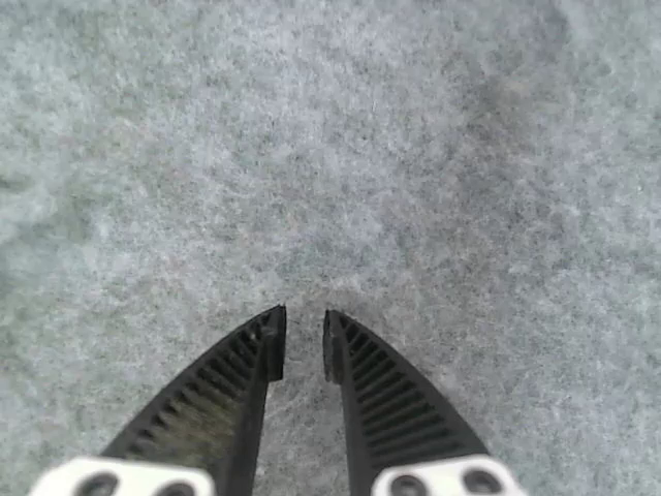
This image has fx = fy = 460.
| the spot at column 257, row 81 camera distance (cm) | 14 |
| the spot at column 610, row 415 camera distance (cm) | 15 |
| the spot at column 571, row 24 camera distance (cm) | 15 |
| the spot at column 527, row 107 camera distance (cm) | 15 |
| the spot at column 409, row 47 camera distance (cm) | 14 |
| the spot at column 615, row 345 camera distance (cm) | 15 |
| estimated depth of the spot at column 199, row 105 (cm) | 13 |
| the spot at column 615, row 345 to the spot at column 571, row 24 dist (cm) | 10 |
